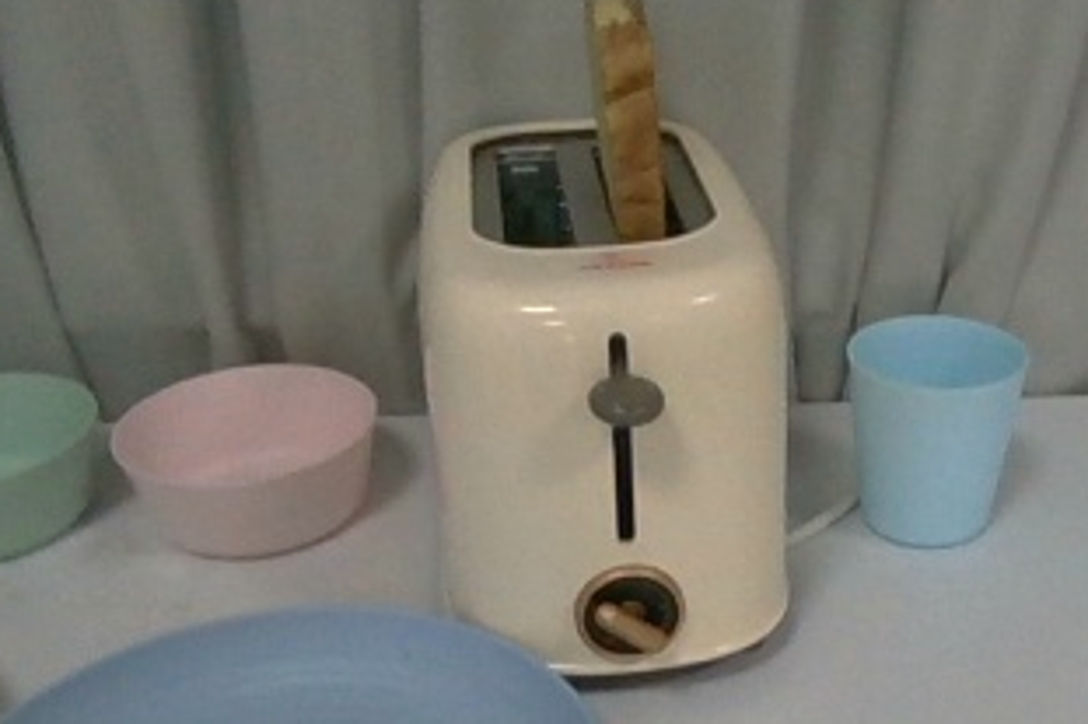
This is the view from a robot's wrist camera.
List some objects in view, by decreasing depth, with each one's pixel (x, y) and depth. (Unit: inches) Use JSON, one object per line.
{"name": "pink bowl", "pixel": [232, 463], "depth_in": 26.6}
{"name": "light blue cup", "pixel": [935, 400], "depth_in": 22.5}
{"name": "cream toaster", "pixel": [606, 410], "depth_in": 17.6}

